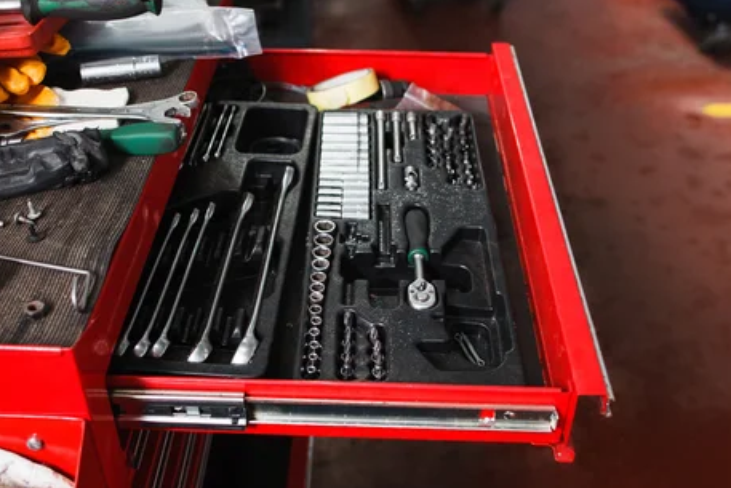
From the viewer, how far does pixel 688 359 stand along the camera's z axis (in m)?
2.03

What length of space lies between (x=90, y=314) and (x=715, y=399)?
1.61 meters

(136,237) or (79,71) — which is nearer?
(136,237)

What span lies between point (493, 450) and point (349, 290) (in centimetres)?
89

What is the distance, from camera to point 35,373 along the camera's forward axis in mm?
767

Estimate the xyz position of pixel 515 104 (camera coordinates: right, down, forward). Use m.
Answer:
(0.25, -0.23, 1.31)

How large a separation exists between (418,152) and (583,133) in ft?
5.62

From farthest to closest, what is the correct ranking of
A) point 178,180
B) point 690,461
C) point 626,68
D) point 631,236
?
point 626,68 → point 631,236 → point 690,461 → point 178,180

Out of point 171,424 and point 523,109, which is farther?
point 523,109

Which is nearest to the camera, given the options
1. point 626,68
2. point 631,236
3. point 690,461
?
point 690,461

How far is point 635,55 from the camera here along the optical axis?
11.1 feet

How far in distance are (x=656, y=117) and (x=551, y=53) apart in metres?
0.60

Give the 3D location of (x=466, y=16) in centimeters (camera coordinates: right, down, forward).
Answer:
(46, -104, 367)

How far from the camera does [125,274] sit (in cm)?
91

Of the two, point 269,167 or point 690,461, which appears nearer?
point 269,167

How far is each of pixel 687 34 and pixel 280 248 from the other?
3009mm

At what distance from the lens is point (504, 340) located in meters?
1.04

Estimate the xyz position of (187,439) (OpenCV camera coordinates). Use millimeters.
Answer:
(-302, 332, 1341)

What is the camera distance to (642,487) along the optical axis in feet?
5.71

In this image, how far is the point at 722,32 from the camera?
332cm

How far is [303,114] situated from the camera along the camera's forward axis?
1421mm

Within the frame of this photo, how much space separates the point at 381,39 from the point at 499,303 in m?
2.58

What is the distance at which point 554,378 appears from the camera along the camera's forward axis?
37.4 inches
